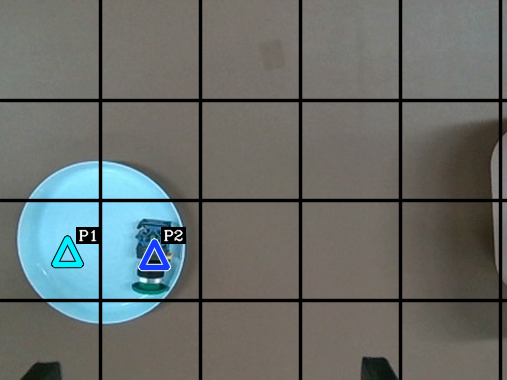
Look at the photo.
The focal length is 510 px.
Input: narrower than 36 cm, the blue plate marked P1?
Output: yes
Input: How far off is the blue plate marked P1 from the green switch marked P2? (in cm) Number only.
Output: 10.7
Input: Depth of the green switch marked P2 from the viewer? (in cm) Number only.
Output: 54.1
